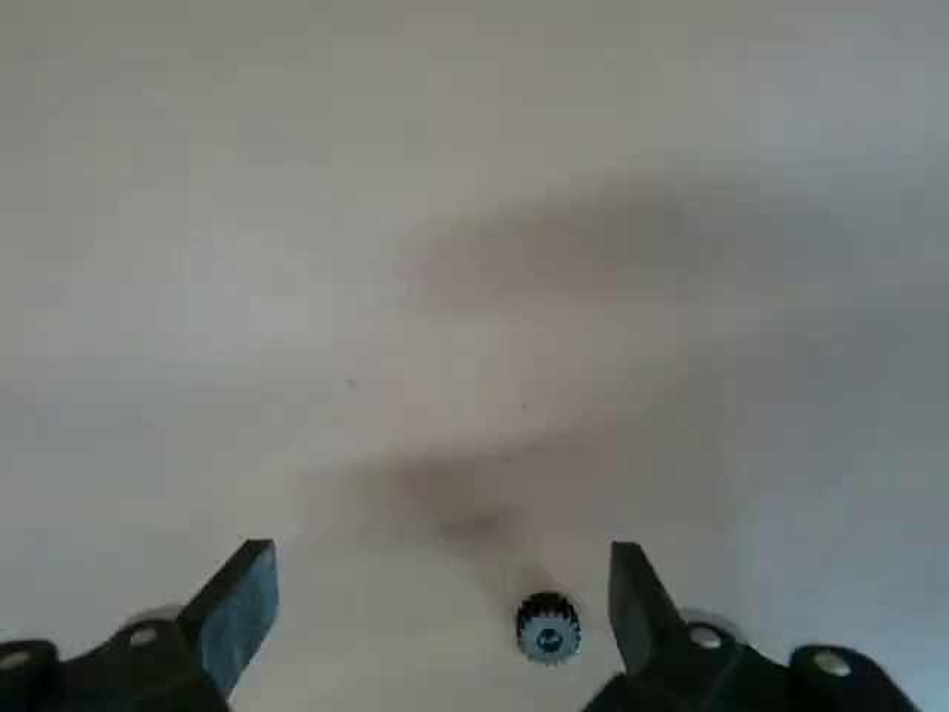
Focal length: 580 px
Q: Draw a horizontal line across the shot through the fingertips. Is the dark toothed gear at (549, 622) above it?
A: no
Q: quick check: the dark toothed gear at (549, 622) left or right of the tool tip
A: right
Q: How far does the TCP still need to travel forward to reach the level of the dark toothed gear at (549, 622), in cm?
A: 2.6 centimetres
